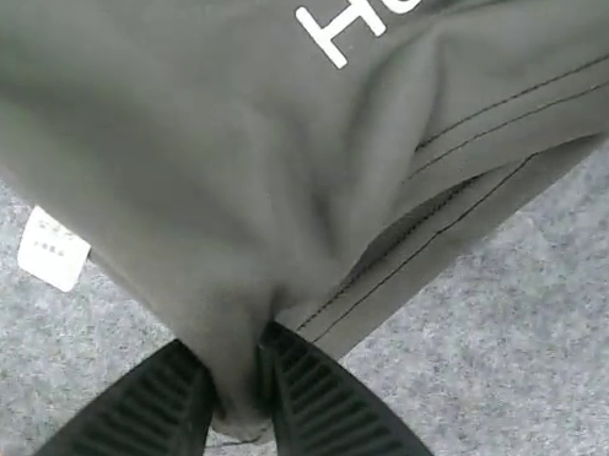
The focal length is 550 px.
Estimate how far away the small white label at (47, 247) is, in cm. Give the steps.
Physical size ≈ 2.1 cm
Endpoints: (23, 234), (82, 266)
Apparent size = √((82 − 23)² + (266 − 234)²) = 67 px
Distance from the camera = focal length × physical size / apparent size = 550 × 2.1 / 67 = 17.2 cm
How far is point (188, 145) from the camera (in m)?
0.147
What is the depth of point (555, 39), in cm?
14.7
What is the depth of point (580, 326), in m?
0.196
